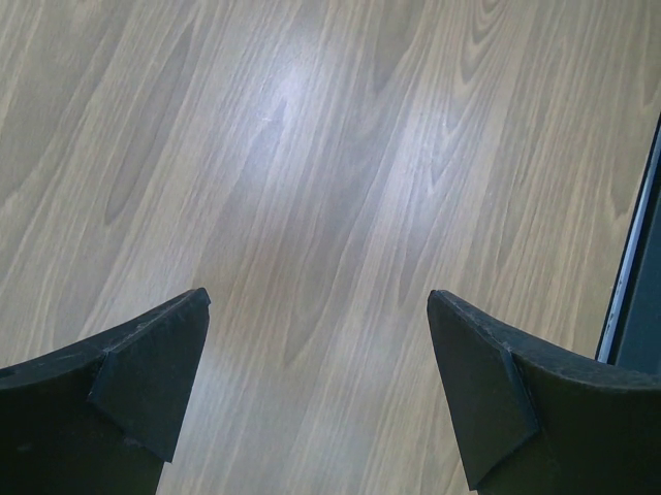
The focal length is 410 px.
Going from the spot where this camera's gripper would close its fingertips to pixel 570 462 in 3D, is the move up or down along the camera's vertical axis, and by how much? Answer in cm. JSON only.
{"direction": "down", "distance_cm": 1.8}

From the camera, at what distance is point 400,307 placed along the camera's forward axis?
30.8cm

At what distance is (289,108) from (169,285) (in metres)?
0.15

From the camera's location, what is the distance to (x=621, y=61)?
1.171ft

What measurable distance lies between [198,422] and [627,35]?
48.1cm

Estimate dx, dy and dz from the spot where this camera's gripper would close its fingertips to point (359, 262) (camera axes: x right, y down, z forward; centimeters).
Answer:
(2.6, -0.9, 15.5)

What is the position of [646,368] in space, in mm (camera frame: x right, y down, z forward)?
(271, 100, 347)

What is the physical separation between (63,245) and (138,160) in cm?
7.6

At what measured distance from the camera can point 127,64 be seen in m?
0.28

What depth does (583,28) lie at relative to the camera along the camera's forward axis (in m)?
0.35

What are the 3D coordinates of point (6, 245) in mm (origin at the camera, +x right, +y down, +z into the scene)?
(-213, -5, 260)

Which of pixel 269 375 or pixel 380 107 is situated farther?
pixel 380 107

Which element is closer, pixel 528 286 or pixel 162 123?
pixel 162 123

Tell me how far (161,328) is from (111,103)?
233mm

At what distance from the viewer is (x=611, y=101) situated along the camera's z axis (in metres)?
0.35

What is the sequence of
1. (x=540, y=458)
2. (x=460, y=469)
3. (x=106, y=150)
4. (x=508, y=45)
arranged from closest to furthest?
(x=540, y=458) → (x=106, y=150) → (x=460, y=469) → (x=508, y=45)

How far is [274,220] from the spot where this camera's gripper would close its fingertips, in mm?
154

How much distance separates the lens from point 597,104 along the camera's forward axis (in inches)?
13.80

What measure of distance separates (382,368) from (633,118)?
1.034ft

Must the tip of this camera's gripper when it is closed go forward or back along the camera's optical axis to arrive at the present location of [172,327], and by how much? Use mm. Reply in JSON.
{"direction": "back", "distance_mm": 31}

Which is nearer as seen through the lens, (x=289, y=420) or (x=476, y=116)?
(x=289, y=420)

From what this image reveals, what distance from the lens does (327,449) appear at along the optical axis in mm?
293

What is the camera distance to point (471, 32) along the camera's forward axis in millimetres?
331

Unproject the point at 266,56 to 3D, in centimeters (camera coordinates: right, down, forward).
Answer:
(-4.9, -14.7, 29.8)

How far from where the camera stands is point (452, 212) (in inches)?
12.61

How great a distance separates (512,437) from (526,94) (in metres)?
0.33

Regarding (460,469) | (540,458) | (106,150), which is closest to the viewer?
(540,458)
